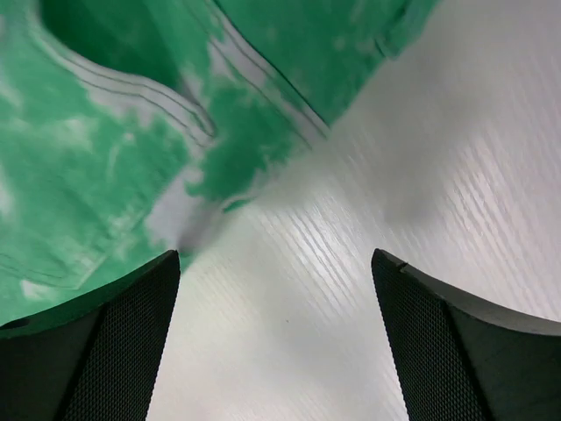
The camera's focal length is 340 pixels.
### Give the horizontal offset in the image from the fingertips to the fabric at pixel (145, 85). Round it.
2 inches to the left

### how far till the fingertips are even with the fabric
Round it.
approx. 2 inches

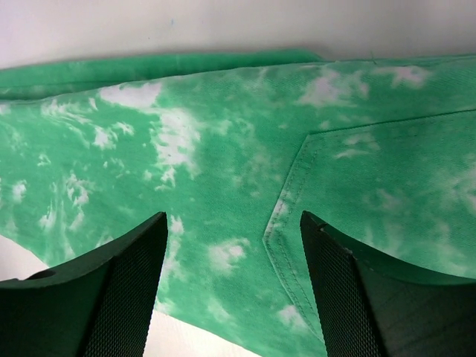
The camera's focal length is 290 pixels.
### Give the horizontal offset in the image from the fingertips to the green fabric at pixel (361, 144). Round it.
3 inches to the right

